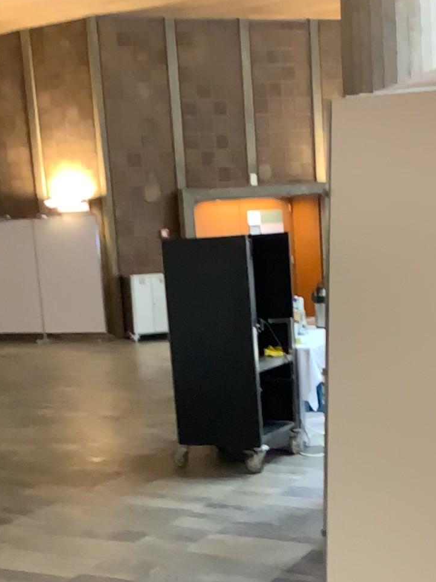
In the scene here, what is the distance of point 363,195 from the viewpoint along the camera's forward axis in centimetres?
289

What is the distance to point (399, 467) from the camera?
280 centimetres

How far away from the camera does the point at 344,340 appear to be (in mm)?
3083

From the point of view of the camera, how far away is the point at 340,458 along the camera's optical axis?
125 inches

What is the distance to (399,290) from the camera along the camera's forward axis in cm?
274

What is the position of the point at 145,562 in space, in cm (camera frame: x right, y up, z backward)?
(-34, -128, -444)

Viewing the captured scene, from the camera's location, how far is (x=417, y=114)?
102 inches

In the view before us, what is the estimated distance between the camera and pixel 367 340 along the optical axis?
2963mm

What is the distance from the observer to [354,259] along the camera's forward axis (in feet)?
9.80

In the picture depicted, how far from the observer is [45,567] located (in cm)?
445
